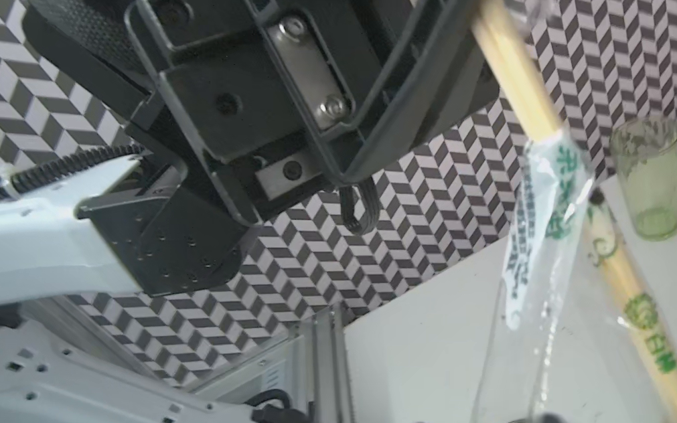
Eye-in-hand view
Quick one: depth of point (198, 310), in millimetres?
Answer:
Roughly 730mm from the viewpoint.
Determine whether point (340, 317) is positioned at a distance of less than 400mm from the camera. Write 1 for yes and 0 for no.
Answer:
0
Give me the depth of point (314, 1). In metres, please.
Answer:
The depth is 0.115m.
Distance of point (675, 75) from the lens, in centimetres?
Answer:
Roughly 60.4cm.
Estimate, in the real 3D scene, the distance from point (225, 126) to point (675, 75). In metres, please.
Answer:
My estimate is 0.759m.
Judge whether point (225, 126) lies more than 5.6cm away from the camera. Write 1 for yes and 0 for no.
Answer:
1
